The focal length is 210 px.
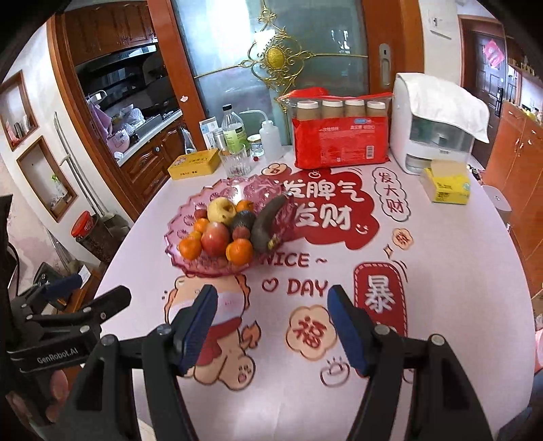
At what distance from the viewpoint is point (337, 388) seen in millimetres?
229

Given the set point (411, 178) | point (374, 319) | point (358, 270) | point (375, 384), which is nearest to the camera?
point (375, 384)

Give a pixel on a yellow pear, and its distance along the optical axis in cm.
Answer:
(221, 209), 42.5 cm

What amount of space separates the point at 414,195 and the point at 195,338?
565 mm

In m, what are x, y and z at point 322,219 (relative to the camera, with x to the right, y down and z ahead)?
(0.111, -0.031, 0.445)

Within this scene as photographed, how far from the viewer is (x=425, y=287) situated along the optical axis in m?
0.296

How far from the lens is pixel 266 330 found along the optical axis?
310 mm

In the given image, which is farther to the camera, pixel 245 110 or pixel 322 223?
pixel 245 110

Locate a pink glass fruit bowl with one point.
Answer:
(176, 233)

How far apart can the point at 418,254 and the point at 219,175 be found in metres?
0.602

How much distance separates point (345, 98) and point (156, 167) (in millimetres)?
1525

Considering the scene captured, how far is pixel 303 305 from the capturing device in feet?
1.078

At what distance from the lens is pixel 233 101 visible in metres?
0.634

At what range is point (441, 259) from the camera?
32.0 centimetres

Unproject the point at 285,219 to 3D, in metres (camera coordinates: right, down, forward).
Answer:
(0.025, -0.027, 0.392)

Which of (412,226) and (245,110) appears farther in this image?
(245,110)

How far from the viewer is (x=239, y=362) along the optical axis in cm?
28.0

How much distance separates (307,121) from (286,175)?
0.169 meters

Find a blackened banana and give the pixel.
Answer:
(267, 222)

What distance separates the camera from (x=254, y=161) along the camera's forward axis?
0.660 metres

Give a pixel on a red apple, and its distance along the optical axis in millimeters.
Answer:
[215,238], 380 millimeters
